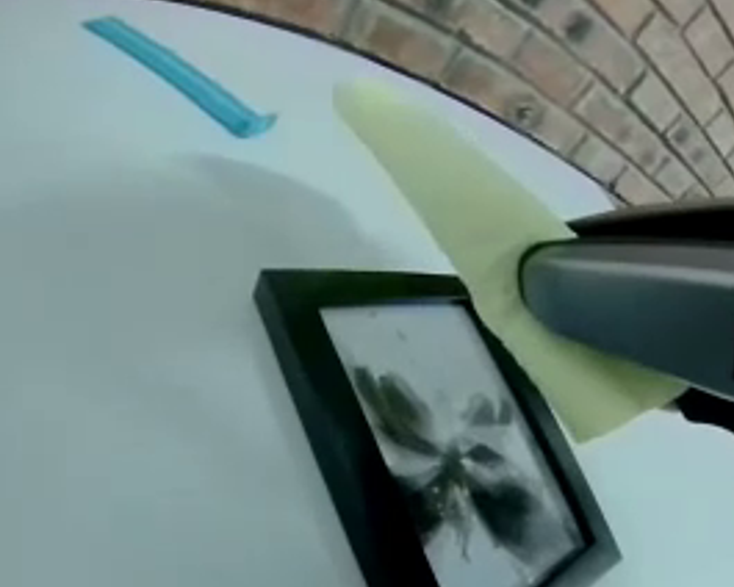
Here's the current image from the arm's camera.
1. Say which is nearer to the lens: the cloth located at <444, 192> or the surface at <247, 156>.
cloth located at <444, 192>
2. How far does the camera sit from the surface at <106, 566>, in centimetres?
7.5
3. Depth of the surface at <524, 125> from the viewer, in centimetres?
54.9
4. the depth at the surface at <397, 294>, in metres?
0.177
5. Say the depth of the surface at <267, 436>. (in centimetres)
11.9
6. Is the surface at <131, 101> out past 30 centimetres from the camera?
No
